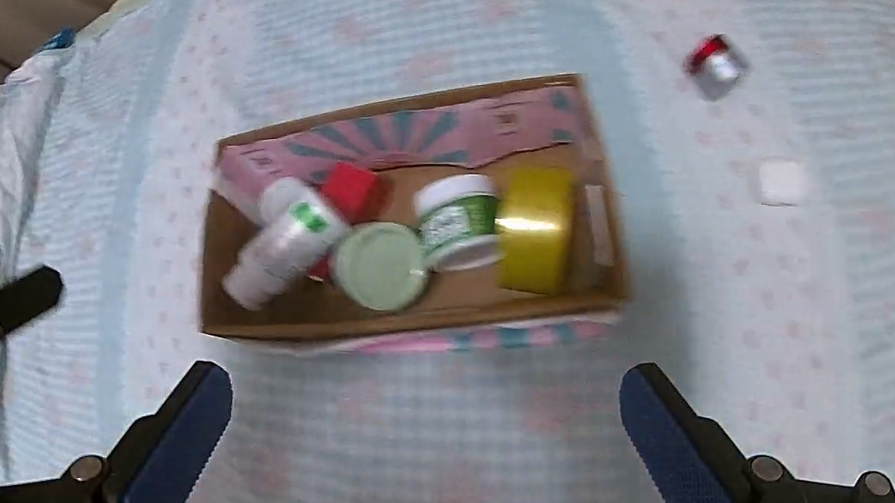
How wide should I open the fingers to get around the yellow tape roll? -> The yellow tape roll measures 0.049 meters across.
The yellow tape roll — how long is it? -> The span of the yellow tape roll along its longest direction is 0.085 meters.
Compare the depth of the cardboard box and the small jar near [456, 208]; which is closer to the camera? -> When the cardboard box and the small jar near [456, 208] are compared by distance to the camera, the closer is the small jar.
What depth does the camera see the yellow tape roll at? -> The camera sees the yellow tape roll at a depth of 0.294 meters.
